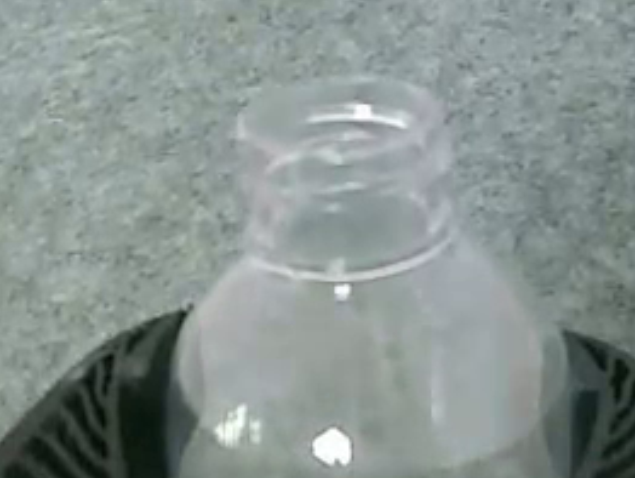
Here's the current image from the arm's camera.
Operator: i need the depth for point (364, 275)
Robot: Approximately 11.5 centimeters.
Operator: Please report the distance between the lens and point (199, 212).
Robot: Approximately 31.3 centimeters.
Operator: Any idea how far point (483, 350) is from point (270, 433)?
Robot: Approximately 2.4 centimeters.
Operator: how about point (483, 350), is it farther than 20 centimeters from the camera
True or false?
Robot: False.
